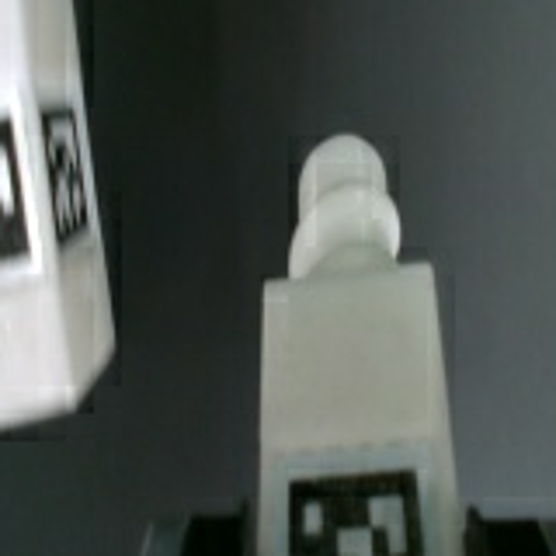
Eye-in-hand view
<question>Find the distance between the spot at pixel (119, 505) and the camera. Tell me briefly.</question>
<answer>17.0 cm or so.</answer>
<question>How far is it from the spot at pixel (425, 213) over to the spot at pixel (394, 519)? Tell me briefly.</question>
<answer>roughly 8.9 cm</answer>
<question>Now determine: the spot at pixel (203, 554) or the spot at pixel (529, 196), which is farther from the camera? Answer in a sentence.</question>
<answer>The spot at pixel (529, 196) is the farther one.</answer>
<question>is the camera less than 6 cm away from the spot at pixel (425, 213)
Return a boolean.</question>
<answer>False</answer>
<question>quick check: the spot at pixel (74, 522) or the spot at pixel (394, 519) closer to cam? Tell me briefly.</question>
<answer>the spot at pixel (394, 519)</answer>
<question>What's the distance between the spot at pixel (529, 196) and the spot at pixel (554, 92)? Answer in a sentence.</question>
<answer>I'd say 1.8 cm.</answer>
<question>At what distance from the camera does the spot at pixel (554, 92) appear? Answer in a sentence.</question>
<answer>That's 15.2 cm.</answer>
